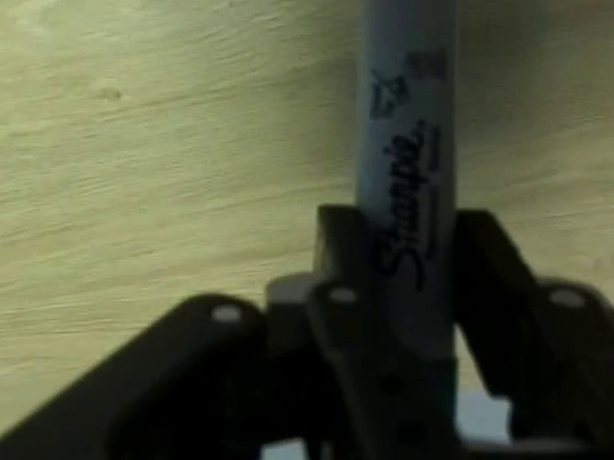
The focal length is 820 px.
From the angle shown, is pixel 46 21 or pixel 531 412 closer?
pixel 531 412

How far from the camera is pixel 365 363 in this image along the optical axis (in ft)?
0.339

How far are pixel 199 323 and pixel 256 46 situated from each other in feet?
0.785

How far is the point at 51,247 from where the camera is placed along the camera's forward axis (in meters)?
0.416

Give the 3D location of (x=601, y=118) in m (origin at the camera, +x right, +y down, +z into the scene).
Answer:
(0.131, -0.051, 0.375)

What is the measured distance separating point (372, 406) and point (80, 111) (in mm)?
292

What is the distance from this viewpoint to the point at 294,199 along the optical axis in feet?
1.315

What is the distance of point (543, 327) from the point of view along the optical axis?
0.123 meters

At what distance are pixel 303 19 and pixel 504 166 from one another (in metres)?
0.126

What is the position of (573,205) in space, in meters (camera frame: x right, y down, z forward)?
(0.130, -0.013, 0.413)

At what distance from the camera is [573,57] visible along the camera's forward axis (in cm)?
35.1

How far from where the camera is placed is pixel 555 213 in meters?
0.416

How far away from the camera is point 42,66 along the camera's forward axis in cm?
33.8

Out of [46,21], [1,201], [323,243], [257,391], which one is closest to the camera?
[257,391]

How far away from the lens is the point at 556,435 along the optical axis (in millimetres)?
113

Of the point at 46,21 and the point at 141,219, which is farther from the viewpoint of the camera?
the point at 141,219

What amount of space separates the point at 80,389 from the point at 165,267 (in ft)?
1.088

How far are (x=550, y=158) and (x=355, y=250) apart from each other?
0.268 m

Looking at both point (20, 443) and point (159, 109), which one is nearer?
point (20, 443)

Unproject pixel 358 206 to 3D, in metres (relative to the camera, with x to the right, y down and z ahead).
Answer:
(0.010, -0.005, 0.164)

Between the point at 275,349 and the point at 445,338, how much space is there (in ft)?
0.168

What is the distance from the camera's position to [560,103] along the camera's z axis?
14.48 inches

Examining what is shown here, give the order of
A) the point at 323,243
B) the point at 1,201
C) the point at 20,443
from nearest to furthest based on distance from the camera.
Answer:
the point at 20,443
the point at 323,243
the point at 1,201
